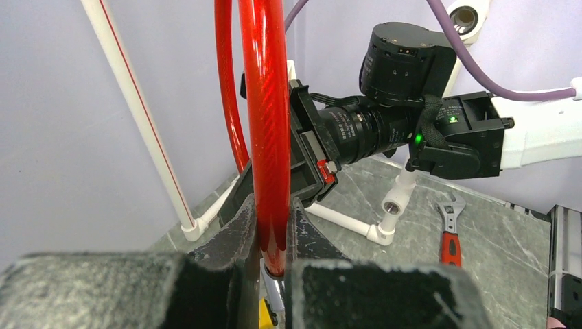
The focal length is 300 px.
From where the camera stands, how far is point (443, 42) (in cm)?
23.5

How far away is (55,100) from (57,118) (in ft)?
0.089

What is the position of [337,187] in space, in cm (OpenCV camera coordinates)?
(11.9, 5.3, 75.1)

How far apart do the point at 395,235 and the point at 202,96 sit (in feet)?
1.680

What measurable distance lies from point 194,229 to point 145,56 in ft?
1.123

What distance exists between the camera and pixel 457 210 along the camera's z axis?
668 mm

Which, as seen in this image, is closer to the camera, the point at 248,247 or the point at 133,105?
the point at 248,247

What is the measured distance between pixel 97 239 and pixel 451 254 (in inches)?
26.55

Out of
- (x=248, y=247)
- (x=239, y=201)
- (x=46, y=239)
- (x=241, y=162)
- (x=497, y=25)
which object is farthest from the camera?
(x=497, y=25)

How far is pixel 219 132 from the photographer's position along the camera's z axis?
2.332 ft

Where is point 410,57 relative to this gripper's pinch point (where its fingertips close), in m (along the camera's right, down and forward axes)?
(0.101, -0.104, 0.084)

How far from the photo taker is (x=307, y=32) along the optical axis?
2.540 ft

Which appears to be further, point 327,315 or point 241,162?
point 241,162

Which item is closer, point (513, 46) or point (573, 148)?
point (573, 148)

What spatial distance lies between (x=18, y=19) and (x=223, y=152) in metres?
0.448

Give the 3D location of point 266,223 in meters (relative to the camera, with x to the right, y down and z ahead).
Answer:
(-0.008, 0.021, 0.106)

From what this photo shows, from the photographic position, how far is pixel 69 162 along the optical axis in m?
0.454

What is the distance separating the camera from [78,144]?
17.91 inches

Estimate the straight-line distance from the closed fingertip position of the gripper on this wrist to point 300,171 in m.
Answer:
0.095

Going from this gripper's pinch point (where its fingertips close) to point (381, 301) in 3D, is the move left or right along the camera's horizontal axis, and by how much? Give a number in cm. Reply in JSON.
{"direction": "right", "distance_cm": 1.6}

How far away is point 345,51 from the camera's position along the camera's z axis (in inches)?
29.41

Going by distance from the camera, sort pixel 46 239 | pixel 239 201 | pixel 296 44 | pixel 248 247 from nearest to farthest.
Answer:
pixel 248 247 → pixel 239 201 → pixel 46 239 → pixel 296 44

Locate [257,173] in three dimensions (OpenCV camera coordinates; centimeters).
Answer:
(-1.1, 0.2, 9.8)

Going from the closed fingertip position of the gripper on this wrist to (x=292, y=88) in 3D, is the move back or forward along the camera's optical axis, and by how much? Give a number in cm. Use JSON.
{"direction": "forward", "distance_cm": 10.5}

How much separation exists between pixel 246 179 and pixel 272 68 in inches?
6.24

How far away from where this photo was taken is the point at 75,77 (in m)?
0.420

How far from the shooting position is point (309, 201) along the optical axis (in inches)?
10.28
